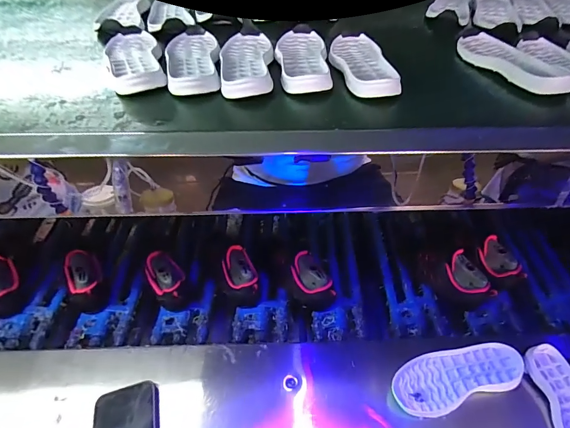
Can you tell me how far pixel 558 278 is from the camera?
0.69 m

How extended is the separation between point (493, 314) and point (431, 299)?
4.27 inches

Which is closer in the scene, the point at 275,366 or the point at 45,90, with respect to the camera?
the point at 45,90

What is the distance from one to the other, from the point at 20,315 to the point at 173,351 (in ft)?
1.04

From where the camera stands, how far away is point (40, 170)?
2.517ft

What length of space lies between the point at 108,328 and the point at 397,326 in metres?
0.52

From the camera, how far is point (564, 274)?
27.35 inches

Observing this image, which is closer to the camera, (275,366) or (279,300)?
(275,366)

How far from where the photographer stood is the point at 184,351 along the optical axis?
585 mm

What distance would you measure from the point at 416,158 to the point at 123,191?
0.77 m

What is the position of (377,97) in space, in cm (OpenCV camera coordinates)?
(12.6, -15.6, 46.6)

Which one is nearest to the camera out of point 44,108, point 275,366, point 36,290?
point 44,108

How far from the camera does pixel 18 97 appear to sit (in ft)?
1.59

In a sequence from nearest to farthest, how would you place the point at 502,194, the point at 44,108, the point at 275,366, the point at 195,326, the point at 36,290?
the point at 44,108, the point at 275,366, the point at 195,326, the point at 36,290, the point at 502,194

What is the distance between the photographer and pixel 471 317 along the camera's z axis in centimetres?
63.4

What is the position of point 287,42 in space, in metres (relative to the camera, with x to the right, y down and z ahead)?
(0.006, -0.280, 0.579)

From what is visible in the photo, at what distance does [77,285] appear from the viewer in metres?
0.65

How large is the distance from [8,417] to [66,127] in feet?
1.37

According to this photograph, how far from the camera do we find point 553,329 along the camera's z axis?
60.0 centimetres

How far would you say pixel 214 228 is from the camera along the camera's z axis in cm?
74.7

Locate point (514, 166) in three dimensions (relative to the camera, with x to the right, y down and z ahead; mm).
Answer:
(666, -137, 971)

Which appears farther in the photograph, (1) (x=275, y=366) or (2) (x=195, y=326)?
(2) (x=195, y=326)

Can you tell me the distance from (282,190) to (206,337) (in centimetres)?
52.7
